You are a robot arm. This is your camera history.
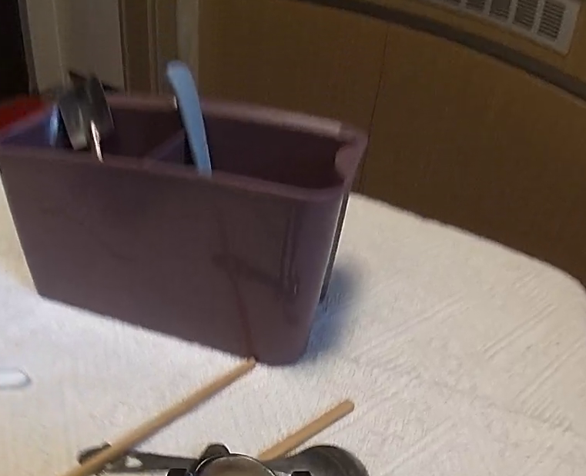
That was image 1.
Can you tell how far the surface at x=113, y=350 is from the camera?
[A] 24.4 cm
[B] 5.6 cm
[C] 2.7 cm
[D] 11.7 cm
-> A
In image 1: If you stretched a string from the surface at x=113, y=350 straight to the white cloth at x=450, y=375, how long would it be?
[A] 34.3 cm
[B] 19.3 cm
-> B
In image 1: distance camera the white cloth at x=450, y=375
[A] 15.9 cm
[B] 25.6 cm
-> B
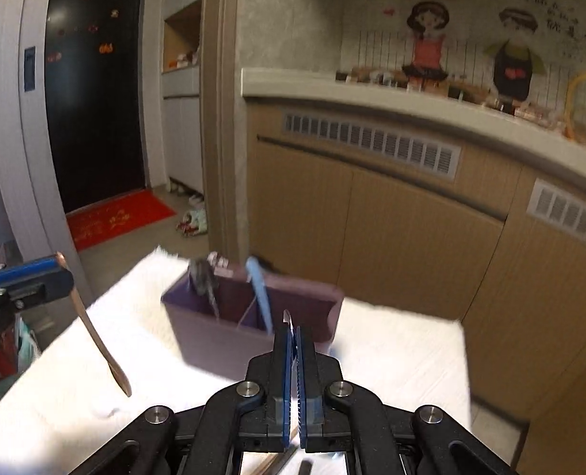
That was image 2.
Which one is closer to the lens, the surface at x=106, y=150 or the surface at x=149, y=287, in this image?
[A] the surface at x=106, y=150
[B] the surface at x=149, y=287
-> B
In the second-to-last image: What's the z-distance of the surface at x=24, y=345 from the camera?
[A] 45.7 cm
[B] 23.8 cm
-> B
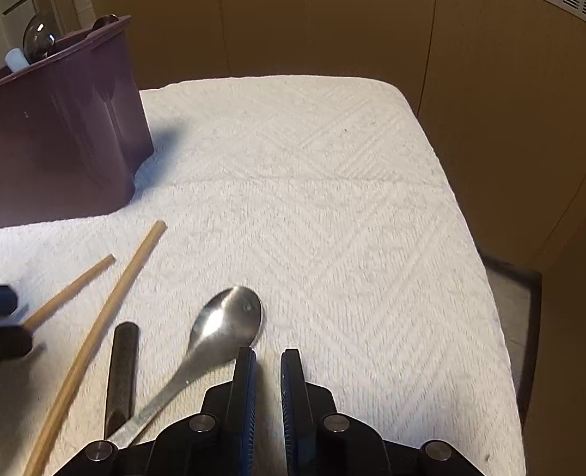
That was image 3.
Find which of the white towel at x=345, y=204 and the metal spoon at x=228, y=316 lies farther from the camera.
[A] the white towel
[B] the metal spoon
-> A
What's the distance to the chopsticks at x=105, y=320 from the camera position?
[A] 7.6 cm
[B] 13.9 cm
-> B
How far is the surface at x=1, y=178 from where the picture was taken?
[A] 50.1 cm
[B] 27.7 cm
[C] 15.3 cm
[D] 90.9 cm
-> C
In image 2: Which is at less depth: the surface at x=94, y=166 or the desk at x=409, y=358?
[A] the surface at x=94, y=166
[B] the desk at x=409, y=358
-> B
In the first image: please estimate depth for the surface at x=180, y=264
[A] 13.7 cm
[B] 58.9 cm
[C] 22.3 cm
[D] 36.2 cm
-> C
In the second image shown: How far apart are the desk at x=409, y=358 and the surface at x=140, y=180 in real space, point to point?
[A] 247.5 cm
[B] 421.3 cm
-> A
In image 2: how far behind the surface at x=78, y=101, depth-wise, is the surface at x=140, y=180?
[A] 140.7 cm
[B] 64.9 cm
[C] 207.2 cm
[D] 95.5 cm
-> B
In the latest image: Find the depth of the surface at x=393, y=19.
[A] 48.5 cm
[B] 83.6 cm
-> A
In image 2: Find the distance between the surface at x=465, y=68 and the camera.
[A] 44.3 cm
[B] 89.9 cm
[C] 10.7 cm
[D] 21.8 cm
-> B
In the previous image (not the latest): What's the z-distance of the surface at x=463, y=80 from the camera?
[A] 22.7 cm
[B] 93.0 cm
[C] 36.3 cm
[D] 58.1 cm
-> B
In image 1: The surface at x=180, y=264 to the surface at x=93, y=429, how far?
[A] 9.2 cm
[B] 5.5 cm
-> A
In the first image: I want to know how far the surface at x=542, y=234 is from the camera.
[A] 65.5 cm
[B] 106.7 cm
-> A
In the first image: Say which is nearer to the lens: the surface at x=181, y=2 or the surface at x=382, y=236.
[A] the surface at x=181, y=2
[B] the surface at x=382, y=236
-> B
